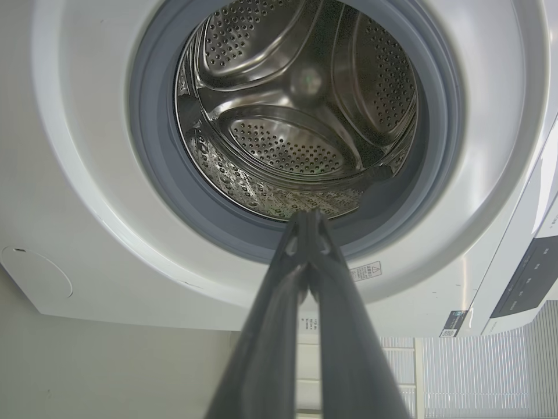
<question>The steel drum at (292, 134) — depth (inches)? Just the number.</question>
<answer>28.1</answer>
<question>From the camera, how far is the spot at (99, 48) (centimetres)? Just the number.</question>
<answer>28.6</answer>
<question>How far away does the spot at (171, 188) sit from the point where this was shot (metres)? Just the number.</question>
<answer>0.363</answer>
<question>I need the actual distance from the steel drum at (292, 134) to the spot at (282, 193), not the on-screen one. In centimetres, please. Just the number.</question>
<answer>15.1</answer>
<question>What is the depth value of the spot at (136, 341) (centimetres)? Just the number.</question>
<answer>84.5</answer>
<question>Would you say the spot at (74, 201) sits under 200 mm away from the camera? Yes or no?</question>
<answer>no</answer>
